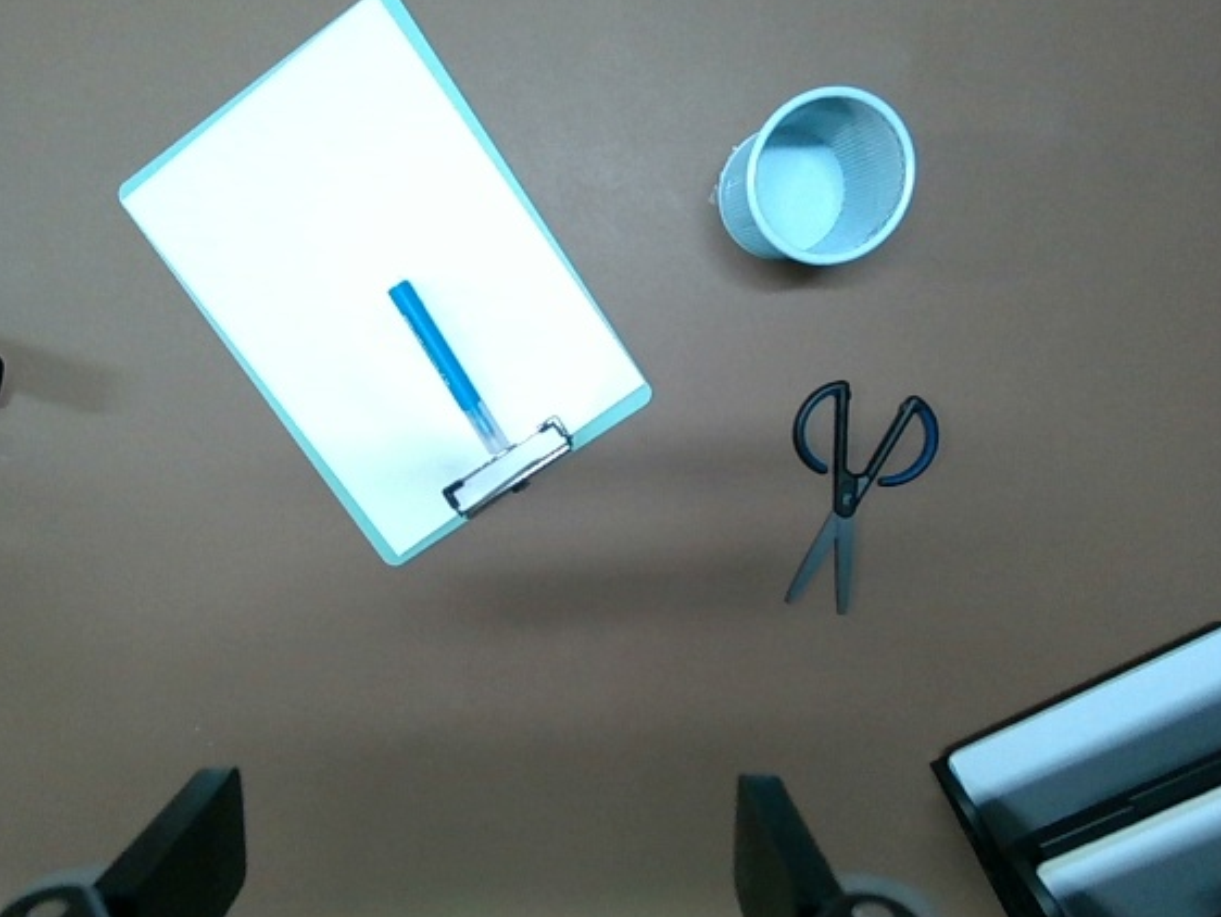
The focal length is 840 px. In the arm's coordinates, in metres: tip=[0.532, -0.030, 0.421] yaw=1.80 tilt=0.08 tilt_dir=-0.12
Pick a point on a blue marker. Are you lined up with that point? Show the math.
Blue marker: pixel (405, 296)
Spot straight below the gripper: (547, 460)
Offset right in the image ≈ -0.090 m
Offset up in the image ≈ 0.109 m
Image right, in the arm's axes = (cos(yaw), sin(yaw)) = (cos(1.80), sin(1.80)) = (-0.227, 0.974)
Image up, in the arm's axes = (-sin(yaw), cos(yaw)) = (-0.974, -0.227)
Move = offset right × image right + offset up × image up = -0.090 × (-0.227, 0.974) + 0.109 × (-0.974, -0.227) = (-0.086, -0.112) m
New position = tip + move = (0.532, -0.030) + (-0.086, -0.112) = (0.446, -0.142) m
Length of the move = √((-0.086)² + (-0.112)²) = 0.141 m
Lined up (within 0.02 m)? 0.141 ≥ 0.02, so no
